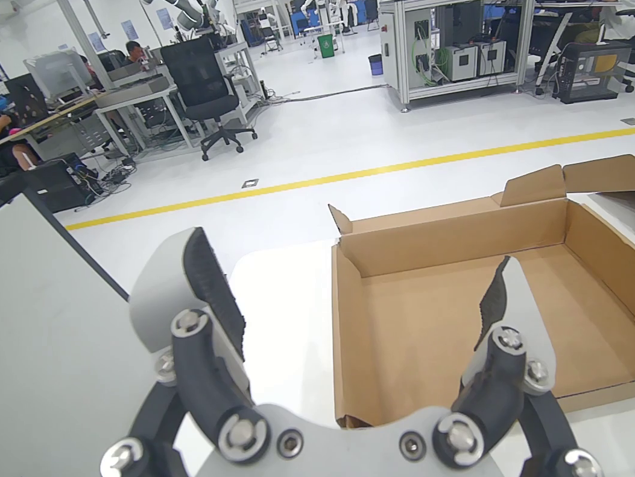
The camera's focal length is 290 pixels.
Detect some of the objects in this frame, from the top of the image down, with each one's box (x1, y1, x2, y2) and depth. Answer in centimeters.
- black office chair: [261, 27, 283, 56]; 628.4 cm
- green trash bin: [318, 34, 335, 59]; 564.8 cm
- black office chair: [162, 36, 257, 161]; 286.8 cm
- black computer tower: [556, 41, 631, 104]; 235.9 cm
- black computer monitor: [98, 50, 127, 72]; 349.3 cm
- blue bin: [368, 54, 384, 76]; 433.3 cm
- black computer tower: [22, 154, 95, 213]; 245.3 cm

